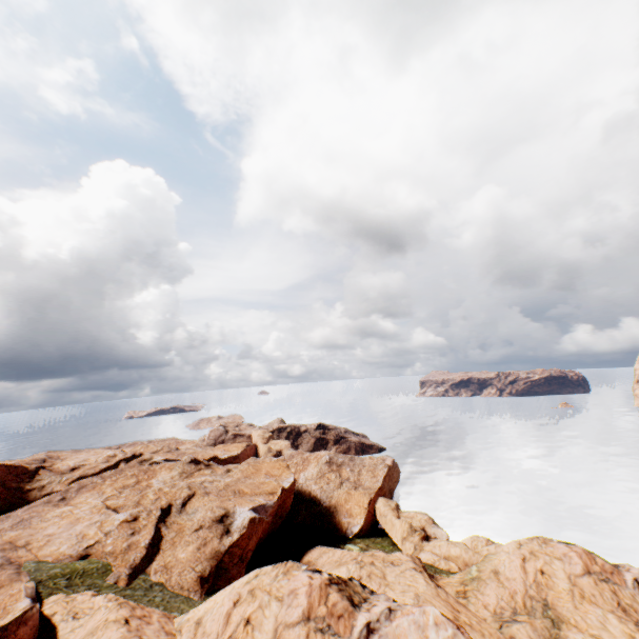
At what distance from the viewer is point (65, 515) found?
4206cm

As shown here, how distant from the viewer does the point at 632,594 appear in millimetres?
26872

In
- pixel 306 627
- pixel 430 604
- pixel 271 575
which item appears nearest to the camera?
pixel 306 627

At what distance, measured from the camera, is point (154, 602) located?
28.4m

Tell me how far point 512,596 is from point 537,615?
6.80 feet

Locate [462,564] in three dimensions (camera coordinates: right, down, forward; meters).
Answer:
(17.38, 30.08, 40.13)

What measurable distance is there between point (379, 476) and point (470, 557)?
23.5m

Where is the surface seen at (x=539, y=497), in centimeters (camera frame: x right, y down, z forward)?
(4199, 3451, 6304)

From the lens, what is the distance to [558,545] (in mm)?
31497

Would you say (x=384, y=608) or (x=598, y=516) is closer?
(x=384, y=608)

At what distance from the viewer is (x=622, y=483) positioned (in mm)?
66385

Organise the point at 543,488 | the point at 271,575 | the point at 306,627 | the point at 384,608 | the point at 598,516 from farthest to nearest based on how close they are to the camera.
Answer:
the point at 543,488
the point at 598,516
the point at 271,575
the point at 384,608
the point at 306,627

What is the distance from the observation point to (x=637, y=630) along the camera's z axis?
23.7 m

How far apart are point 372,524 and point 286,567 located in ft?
114

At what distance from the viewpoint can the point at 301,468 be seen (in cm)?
7153

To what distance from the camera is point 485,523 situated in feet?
180

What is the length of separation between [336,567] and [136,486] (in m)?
38.2

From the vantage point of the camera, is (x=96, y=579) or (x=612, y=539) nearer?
(x=96, y=579)

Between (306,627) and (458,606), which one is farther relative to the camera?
(458,606)

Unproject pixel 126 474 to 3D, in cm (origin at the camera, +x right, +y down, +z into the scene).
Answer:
(-3349, 2753, 5901)

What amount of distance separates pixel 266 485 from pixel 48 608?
27.9 metres

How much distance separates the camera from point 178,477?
58337mm

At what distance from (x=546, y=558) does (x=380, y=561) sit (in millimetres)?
15169
